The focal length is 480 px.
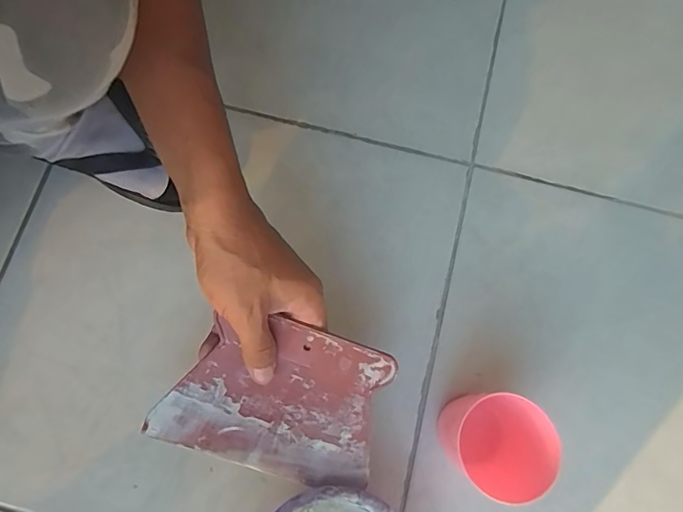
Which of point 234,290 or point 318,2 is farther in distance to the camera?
point 318,2

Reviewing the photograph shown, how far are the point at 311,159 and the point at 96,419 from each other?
1.009ft

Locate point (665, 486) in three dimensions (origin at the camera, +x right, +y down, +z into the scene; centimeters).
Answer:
(27.6, 19.6, 40.8)

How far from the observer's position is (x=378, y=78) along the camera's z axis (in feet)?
1.68

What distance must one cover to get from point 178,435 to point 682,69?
59.0cm

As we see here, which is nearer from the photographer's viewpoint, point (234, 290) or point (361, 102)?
point (234, 290)

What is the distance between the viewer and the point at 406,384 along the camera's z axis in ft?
1.39

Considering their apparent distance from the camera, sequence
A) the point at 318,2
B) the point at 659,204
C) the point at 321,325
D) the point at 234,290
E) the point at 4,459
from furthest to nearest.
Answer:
the point at 318,2
the point at 659,204
the point at 4,459
the point at 321,325
the point at 234,290

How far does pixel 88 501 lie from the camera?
15.67 inches

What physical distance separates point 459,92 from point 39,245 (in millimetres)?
444

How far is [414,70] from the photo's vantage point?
1.691 feet

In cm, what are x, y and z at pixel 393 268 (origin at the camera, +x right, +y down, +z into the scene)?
(5.0, 1.2, 45.9)

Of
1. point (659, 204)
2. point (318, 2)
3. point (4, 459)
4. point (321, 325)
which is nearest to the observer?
point (321, 325)

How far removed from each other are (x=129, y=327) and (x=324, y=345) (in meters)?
0.20

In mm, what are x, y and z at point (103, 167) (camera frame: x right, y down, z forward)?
(-212, -79, 426)

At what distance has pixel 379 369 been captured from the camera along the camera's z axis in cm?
35.0

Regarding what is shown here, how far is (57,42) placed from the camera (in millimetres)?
124

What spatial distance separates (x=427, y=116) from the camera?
0.49 meters

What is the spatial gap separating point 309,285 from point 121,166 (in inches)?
8.81

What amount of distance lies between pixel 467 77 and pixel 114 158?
1.188 ft

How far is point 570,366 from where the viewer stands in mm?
425

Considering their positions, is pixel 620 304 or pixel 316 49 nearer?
pixel 620 304

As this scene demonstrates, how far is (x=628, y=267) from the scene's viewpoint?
0.45 m
